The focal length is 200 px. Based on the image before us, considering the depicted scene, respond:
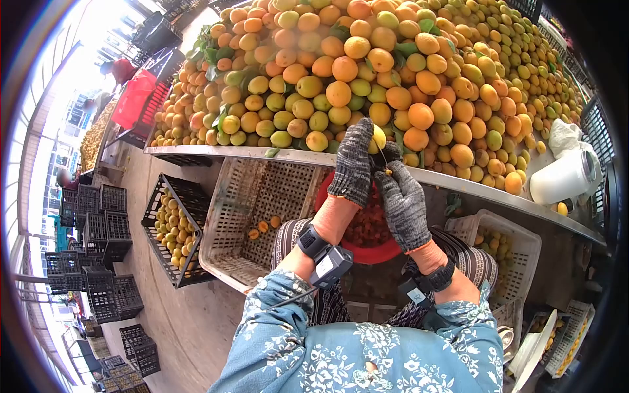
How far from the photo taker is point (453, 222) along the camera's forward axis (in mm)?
641

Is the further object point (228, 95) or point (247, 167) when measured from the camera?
point (247, 167)

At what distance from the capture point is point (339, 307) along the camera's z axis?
1.266 ft

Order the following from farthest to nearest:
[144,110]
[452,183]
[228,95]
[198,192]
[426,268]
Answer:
[198,192], [144,110], [228,95], [452,183], [426,268]

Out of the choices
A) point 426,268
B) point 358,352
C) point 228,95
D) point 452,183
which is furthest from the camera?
point 228,95

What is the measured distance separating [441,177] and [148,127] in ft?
3.371

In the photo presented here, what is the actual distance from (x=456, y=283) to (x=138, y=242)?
77.59 inches

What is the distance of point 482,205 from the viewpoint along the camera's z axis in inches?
24.29

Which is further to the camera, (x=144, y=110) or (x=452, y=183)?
(x=144, y=110)

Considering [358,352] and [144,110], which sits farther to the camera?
[144,110]

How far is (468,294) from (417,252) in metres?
0.125

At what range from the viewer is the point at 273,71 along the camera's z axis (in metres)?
0.372

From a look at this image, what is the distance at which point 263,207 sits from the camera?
0.900 meters

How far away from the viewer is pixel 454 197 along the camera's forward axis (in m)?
0.697

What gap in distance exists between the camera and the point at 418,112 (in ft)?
0.961

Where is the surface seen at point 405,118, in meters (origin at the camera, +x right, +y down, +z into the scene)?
(0.181, -0.177, 0.336)

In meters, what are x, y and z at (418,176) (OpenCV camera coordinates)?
(0.195, -0.059, 0.335)

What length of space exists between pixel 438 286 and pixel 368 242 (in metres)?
0.430

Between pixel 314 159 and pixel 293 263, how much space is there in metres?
0.205

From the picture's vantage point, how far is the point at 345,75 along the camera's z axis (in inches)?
12.30

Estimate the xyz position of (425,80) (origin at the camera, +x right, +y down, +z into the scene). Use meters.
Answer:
(0.210, -0.242, 0.278)

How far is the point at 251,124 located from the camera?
0.431 metres

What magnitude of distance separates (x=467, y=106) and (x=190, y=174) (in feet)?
4.409
